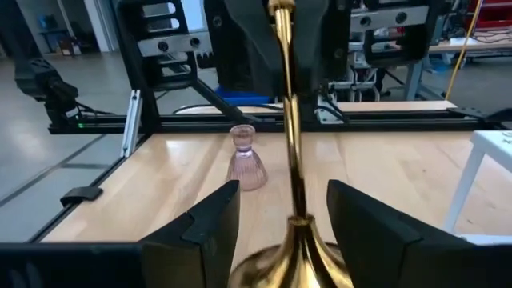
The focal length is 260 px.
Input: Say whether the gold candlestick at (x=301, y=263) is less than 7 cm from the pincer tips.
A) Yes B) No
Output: A
